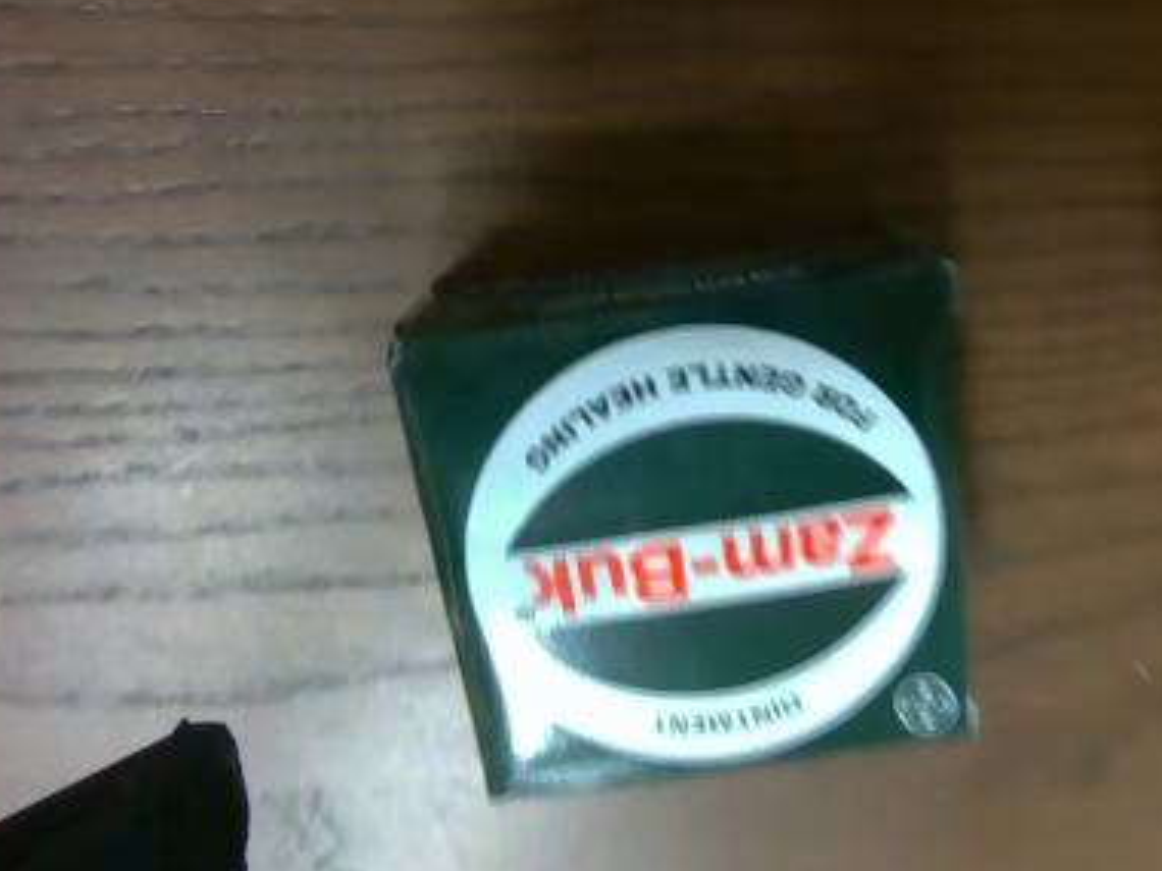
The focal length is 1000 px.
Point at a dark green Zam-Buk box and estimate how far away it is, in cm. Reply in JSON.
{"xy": [683, 420], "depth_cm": 10.9}
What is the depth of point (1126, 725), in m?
0.164
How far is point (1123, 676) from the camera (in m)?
0.160
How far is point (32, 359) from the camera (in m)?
0.126
